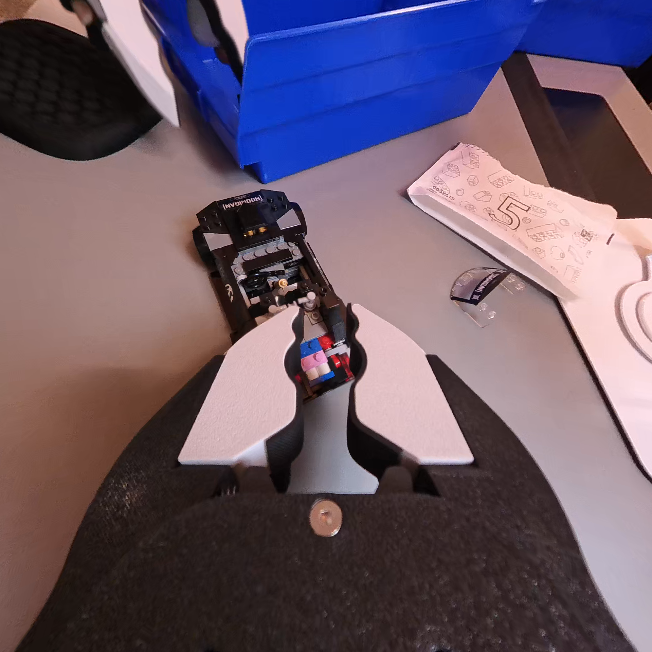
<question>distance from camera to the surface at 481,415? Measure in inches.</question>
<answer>Roughly 2.9 inches</answer>
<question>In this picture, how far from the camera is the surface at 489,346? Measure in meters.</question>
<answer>Roughly 0.206 meters</answer>
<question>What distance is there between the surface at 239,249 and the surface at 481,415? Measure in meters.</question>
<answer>Roughly 0.161 meters</answer>
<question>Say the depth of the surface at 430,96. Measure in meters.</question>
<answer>Roughly 0.254 meters</answer>
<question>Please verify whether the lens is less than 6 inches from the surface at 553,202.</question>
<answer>No</answer>
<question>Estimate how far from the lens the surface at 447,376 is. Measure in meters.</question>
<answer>Roughly 0.086 meters</answer>
